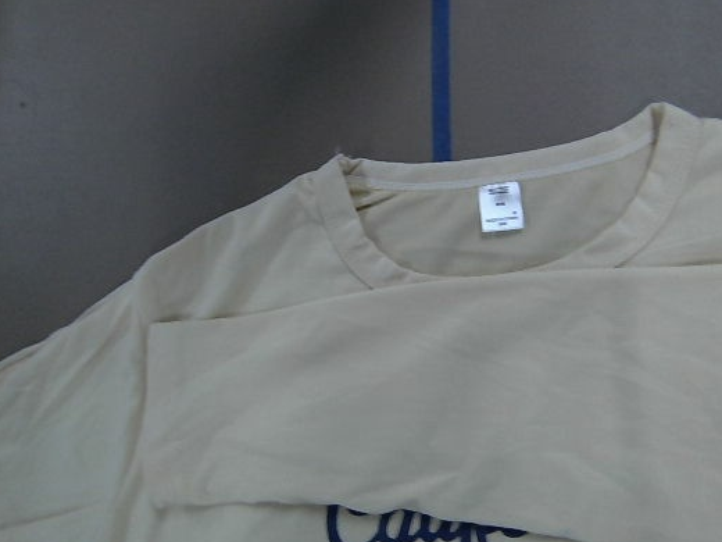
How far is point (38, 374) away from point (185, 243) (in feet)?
0.380

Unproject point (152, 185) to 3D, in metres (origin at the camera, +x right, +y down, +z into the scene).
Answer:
(-0.125, -0.051, 0.386)

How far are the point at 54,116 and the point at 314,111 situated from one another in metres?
0.177

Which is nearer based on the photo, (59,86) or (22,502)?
(22,502)

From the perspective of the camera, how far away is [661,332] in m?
0.297

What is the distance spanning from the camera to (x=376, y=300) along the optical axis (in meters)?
0.335

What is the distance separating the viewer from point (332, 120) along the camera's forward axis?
365 millimetres

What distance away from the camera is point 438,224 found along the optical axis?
336 millimetres

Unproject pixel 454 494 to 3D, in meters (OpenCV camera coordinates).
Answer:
(0.045, 0.106, 0.304)

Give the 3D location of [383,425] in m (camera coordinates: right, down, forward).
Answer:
(0.011, 0.077, 0.320)

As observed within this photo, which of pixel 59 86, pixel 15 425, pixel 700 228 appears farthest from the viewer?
pixel 59 86

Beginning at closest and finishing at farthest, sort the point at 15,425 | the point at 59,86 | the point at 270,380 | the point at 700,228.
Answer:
the point at 700,228 → the point at 270,380 → the point at 15,425 → the point at 59,86

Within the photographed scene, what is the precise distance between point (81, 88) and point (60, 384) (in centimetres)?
18.8

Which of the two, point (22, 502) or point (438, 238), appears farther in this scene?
point (22, 502)

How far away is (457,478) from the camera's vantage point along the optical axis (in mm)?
306

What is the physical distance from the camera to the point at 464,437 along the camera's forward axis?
309mm

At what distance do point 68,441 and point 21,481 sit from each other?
0.119 ft

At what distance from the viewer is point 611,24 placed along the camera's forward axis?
13.20 inches

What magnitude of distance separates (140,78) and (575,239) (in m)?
0.280

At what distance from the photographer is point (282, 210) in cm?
36.0

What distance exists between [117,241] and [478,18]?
0.802 ft

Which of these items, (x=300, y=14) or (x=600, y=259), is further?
(x=300, y=14)

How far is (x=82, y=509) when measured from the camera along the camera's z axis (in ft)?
1.156
